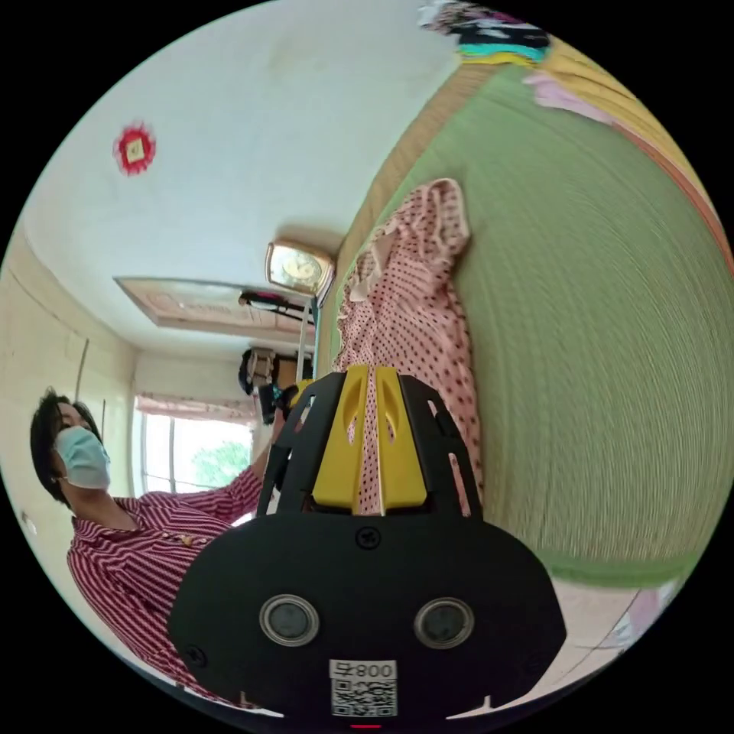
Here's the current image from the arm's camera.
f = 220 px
How far is the surface at 289,212 to the surface at 255,449? I get 3.21 metres.
Estimate depth: the surface at 255,349. That's 2.37 metres.
I need the actual distance from the surface at 222,441 to the surface at 498,471, not the on-screen one. Straight line: 3.80 metres.
Between the surface at 457,297 and the surface at 498,471, which is further from where the shot was taken? The surface at 457,297, I'd say.
Find the depth of the surface at 225,469. The depth is 2.85 metres.
Okay, how far behind the surface at 289,212 does the surface at 222,441 sit? Looks like 2.10 metres.
How long would a straight line from the surface at 255,349 to the surface at 225,469 be? I'd say 2.14 metres.
